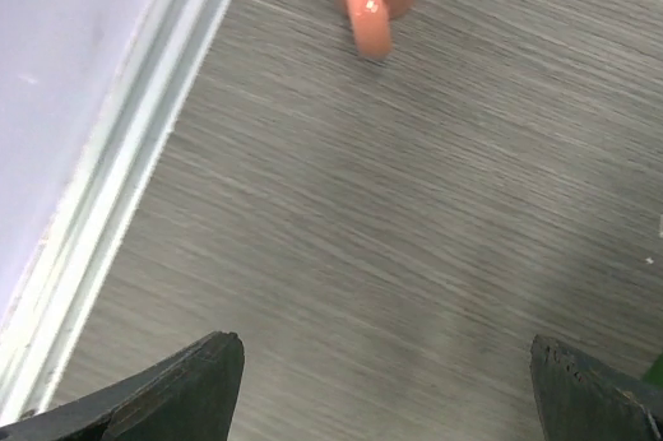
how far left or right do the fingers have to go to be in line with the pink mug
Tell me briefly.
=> 0.5 centimeters to the left.
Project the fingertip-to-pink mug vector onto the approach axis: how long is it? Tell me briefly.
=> 11.4 centimeters more.
